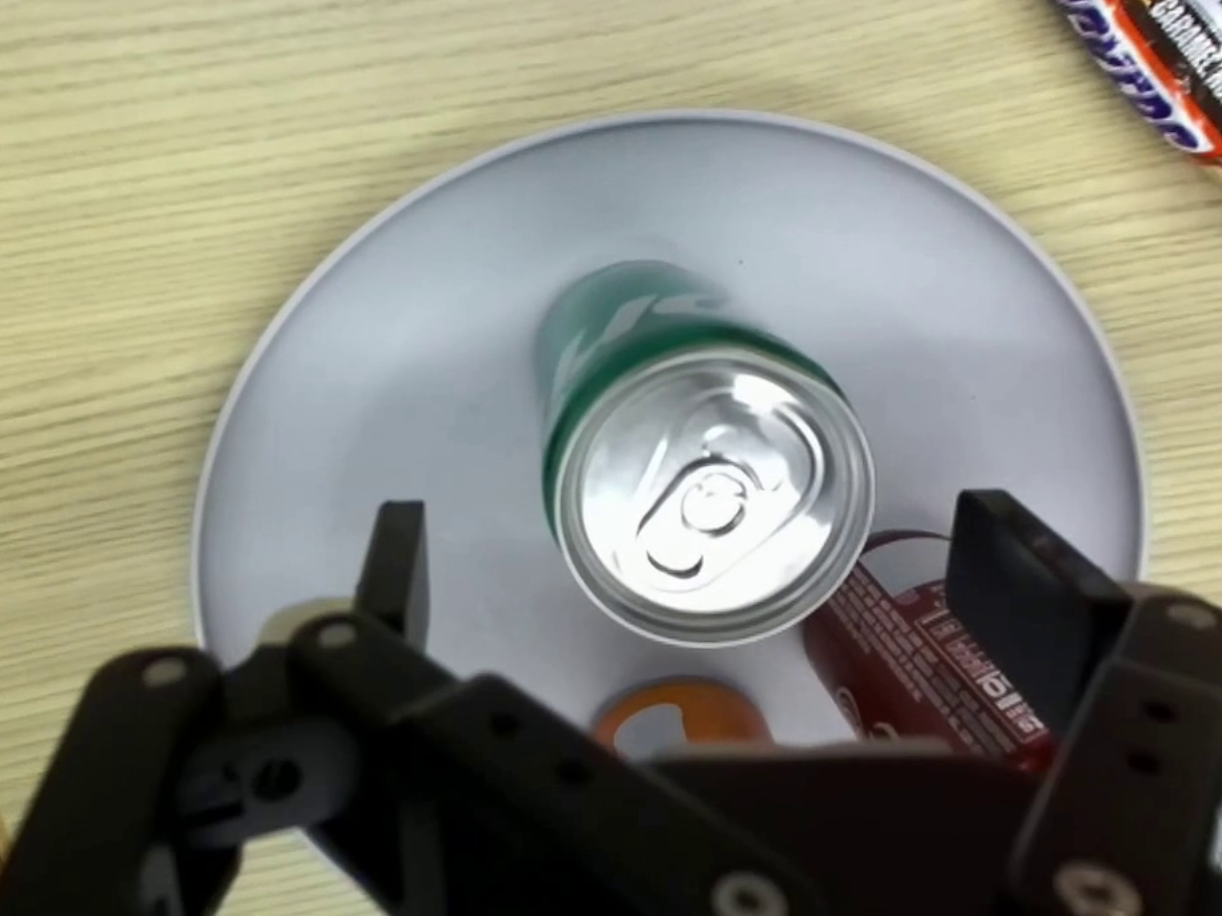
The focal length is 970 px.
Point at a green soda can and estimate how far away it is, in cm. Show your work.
Location: (707, 453)
Endpoints: (543, 461), (866, 441)
Size in pixels = √((866 - 543)² + (461 - 441)²) = 324 px
True size ≈ 5.4 cm
Depth = focal length × true size / size in pixels = 970 × 5.4 / 324 = 16.2 cm
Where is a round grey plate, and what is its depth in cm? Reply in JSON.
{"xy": [879, 266], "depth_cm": 25.6}
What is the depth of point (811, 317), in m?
0.263
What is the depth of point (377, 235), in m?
0.242
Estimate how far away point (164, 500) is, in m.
0.278
